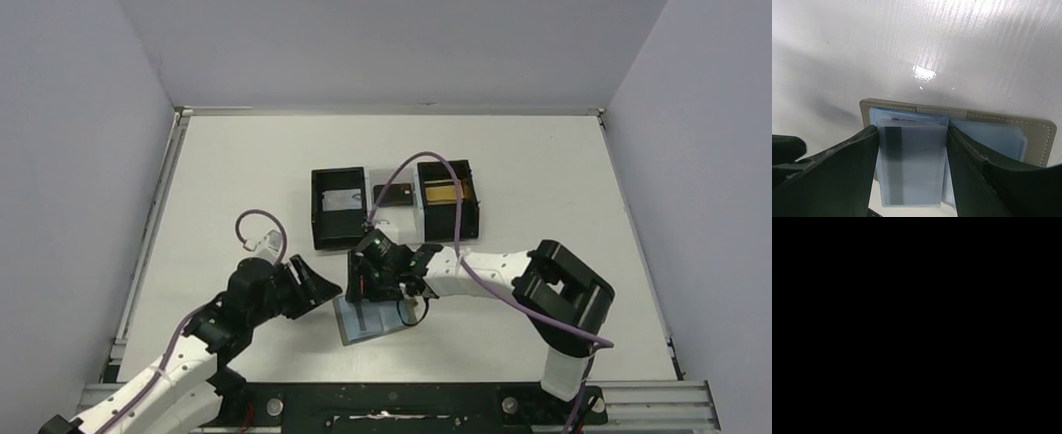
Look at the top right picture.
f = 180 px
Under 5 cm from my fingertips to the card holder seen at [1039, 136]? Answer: no
